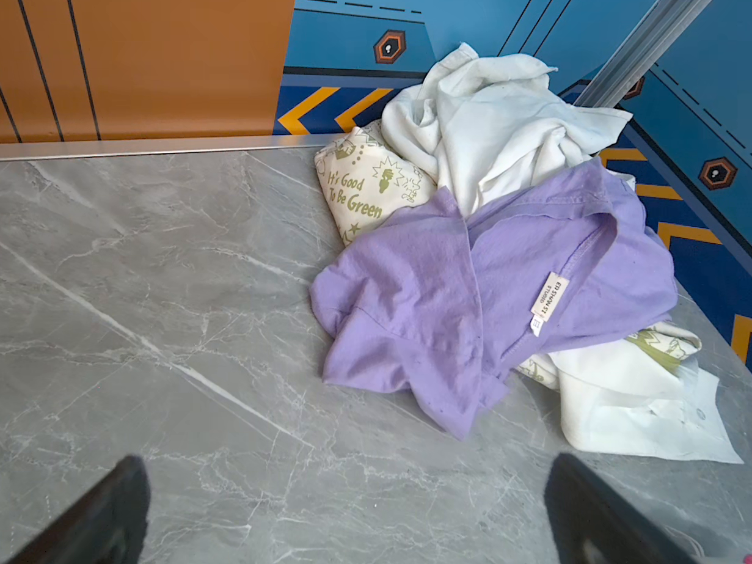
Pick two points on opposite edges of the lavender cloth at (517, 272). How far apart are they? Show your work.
Physical size: about 35.5 cm
Endpoints: (330, 383), (639, 201)
Size in the image = sqrt((639 - 330)^2 + (383 - 201)^2) = 359 px
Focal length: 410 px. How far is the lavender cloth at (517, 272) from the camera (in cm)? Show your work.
Distance = focal length * physical size / size in the image = 410 * 35.5 / 359 = 40.5 cm
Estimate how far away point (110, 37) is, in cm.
39.1
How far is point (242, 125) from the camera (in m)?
0.529
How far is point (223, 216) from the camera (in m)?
0.439
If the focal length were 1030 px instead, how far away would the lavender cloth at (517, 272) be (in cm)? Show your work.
Distance = focal length * physical size / size in the image = 1030 * 35.5 / 359 = 101.9 cm
